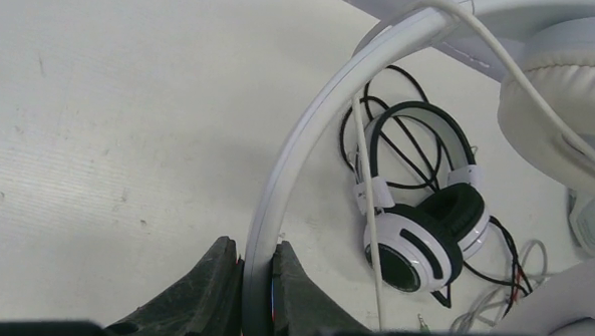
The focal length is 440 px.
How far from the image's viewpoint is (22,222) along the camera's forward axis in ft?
1.134

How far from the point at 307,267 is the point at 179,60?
0.249 m

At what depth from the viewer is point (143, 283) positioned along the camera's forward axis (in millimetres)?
384

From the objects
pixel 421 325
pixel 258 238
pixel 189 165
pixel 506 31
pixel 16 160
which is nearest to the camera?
pixel 258 238

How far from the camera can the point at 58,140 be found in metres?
0.366

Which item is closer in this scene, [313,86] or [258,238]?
[258,238]

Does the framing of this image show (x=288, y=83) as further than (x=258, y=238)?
Yes

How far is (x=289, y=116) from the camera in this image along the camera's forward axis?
0.472 meters

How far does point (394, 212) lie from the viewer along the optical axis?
441 millimetres

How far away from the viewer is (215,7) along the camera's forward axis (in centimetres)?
44.7

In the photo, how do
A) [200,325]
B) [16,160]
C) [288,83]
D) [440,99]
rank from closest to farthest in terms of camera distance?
[200,325], [16,160], [288,83], [440,99]

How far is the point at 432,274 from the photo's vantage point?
42.7 cm

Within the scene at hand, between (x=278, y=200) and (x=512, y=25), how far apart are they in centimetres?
9.3

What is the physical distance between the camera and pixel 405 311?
515 millimetres

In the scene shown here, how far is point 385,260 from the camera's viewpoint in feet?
1.465

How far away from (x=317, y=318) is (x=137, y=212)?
1.133ft

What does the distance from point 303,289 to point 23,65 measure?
0.372 metres

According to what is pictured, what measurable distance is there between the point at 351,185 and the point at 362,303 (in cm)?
13.5

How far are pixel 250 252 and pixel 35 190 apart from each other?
12.23 inches

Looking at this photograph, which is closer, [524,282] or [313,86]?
[313,86]

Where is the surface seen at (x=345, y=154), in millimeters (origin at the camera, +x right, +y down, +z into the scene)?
(53, -14, 490)

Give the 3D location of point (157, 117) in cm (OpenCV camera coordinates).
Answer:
(-13.3, -4.7, 40.7)

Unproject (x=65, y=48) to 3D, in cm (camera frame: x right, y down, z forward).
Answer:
(-20.5, -10.5, 37.7)
